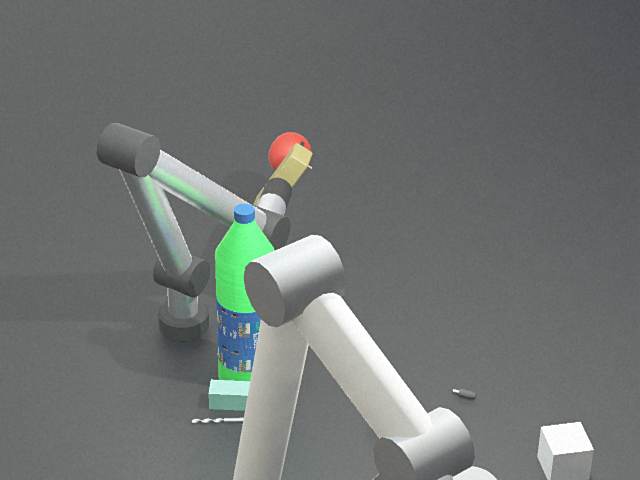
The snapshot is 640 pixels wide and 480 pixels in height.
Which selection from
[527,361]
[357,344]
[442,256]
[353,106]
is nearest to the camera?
[357,344]

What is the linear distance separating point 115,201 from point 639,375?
0.984 meters

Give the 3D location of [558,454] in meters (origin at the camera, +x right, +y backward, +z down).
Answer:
(0.339, -2.315, 0.305)

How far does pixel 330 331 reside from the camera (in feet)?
5.806

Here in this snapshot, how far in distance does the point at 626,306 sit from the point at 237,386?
68.1cm

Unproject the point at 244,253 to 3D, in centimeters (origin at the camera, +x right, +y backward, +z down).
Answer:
(-11.0, -236.4, 2.0)

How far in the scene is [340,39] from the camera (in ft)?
11.244

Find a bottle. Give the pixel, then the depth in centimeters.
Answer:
[233,296], 239.9 centimeters

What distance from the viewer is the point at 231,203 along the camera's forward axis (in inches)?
97.56

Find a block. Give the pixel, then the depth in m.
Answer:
(228, 394), 2.451 m

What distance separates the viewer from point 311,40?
3422 millimetres

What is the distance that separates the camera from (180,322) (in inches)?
101.74

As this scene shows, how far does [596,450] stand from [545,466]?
98 millimetres

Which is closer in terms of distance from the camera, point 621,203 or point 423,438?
point 423,438

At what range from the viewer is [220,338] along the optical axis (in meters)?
2.468

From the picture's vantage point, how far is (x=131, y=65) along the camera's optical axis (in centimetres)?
332.3

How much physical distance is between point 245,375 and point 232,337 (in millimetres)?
73

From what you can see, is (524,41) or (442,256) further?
(524,41)

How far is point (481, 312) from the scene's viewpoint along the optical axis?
267.4 cm
